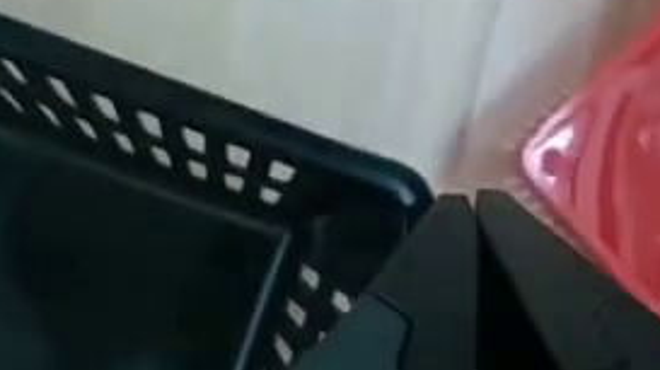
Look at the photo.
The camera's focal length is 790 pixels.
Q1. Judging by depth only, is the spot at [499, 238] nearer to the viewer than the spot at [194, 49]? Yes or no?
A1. yes

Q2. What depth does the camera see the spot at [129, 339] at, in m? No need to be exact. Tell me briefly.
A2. Around 0.30 m.

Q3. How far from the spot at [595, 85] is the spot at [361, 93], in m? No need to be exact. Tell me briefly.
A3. I get 0.09 m.

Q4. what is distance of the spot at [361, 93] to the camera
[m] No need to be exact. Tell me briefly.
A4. Depth: 0.31 m.

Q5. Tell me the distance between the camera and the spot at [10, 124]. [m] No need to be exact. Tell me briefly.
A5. 0.29 m from the camera.

